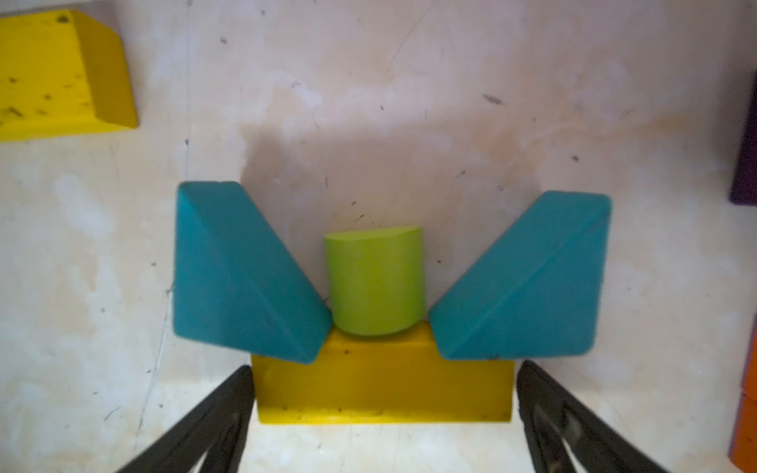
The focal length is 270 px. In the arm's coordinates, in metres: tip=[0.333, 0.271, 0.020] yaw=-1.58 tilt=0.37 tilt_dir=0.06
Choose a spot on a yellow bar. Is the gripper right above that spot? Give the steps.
Yellow bar: pixel (377, 380)
Spot straight below the gripper: (381, 384)
Offset right in the picture ≈ -0.001 m
Offset up in the picture ≈ 0.004 m
Picture right, in the arm's axes = (cos(yaw), sin(yaw)) = (cos(-1.58), sin(-1.58)) = (-0.009, -1.000)
Picture up, in the arm's axes = (-sin(yaw), cos(yaw)) = (1.000, -0.009)
Move = offset right * picture right + offset up * picture up = -0.001 * (-0.009, -1.000) + 0.004 * (1.000, -0.009) = (0.004, 0.001) m
Goal = tip + move = (0.333, 0.271) + (0.004, 0.001) = (0.337, 0.272) m
Length of the move = sqrt(0.004^2 + 0.001^2) = 0.004 m
Lined up (within 0.02 m)? 0.004 < 0.02, so yes
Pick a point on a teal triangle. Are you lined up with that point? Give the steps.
Teal triangle: pixel (248, 302)
Spot straight below the gripper: (381, 384)
Offset right in the picture ≈ -0.036 m
Offset up in the picture ≈ 0.035 m
Picture right, in the arm's axes = (cos(yaw), sin(yaw)) = (cos(-1.58), sin(-1.58)) = (-0.009, -1.000)
Picture up, in the arm's axes = (-sin(yaw), cos(yaw)) = (1.000, -0.009)
Move = offset right * picture right + offset up * picture up = -0.036 * (-0.009, -1.000) + 0.035 * (1.000, -0.009) = (0.035, 0.036) m
Goal = tip + move = (0.333, 0.271) + (0.035, 0.036) = (0.368, 0.307) m
Length of the move = sqrt(0.035^2 + 0.036^2) = 0.050 m
Lined up (within 0.02 m)? 0.050 >= 0.02, so no
